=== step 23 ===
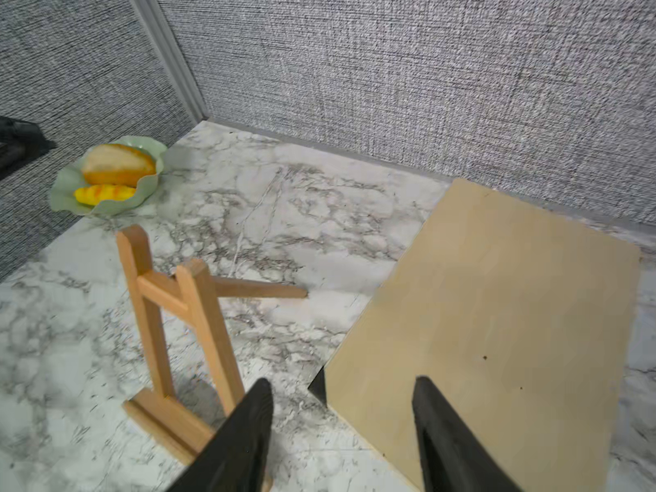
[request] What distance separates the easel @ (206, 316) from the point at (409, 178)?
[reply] 494 mm.
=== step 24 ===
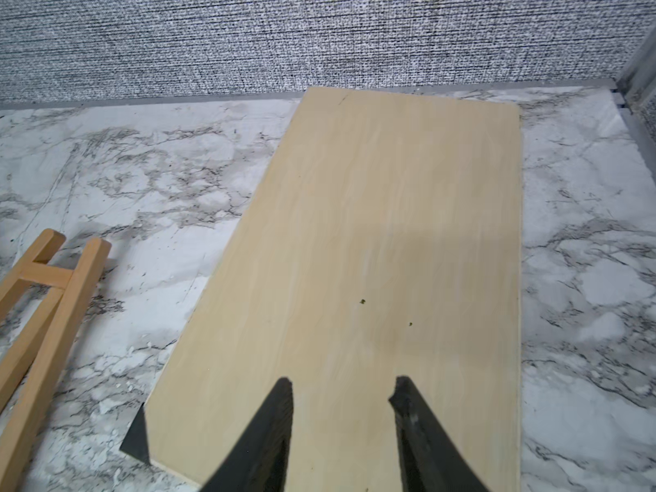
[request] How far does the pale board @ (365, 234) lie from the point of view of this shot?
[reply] 300 mm.
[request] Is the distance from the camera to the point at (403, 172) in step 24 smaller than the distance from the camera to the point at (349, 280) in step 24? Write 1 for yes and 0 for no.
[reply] 0
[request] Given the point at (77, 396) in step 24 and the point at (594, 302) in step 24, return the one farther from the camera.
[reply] The point at (77, 396) in step 24.
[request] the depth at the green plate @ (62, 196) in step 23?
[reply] 593 mm.
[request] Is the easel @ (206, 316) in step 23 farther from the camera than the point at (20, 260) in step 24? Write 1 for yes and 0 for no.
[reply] 0
